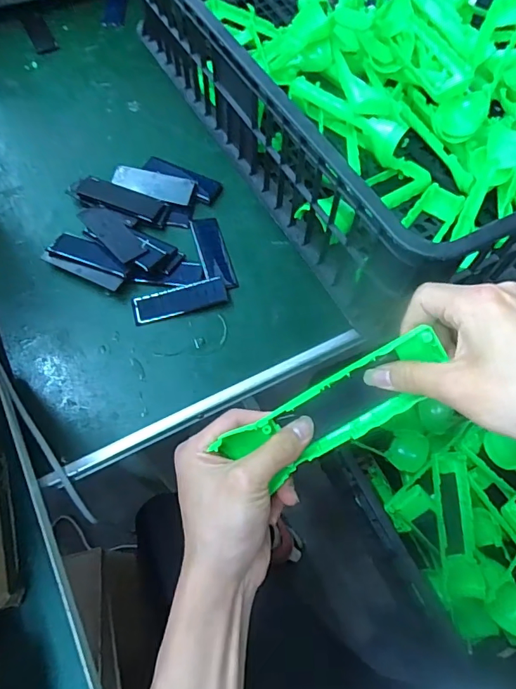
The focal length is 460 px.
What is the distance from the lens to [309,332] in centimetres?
44.9

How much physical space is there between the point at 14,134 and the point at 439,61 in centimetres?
50.3

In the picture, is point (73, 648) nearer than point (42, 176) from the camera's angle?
Yes

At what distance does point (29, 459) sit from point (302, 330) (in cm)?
26.4

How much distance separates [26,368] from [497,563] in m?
0.56

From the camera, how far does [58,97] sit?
59.2 cm

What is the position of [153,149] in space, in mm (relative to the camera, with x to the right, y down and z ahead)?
(-127, -236, 553)

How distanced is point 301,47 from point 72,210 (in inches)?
12.86

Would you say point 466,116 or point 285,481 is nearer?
point 285,481

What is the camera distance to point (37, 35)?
0.66 metres

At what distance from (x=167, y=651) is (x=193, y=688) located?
0.076ft

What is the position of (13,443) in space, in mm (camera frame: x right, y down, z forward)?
(-193, 78, 361)

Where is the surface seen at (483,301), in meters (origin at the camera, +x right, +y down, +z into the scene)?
(0.120, -0.023, 0.244)

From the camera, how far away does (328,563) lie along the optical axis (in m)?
1.04

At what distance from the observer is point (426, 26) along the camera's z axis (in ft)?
1.63

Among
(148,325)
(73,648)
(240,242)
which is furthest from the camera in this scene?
(240,242)

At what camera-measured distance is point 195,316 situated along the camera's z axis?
1.469ft

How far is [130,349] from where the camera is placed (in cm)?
42.9

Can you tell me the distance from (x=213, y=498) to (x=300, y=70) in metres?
0.53

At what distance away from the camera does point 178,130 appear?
571 millimetres

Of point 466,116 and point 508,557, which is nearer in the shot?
point 466,116

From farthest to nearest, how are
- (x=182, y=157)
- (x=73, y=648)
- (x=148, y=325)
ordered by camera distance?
(x=182, y=157), (x=148, y=325), (x=73, y=648)

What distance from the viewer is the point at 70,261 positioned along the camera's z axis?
46.6cm
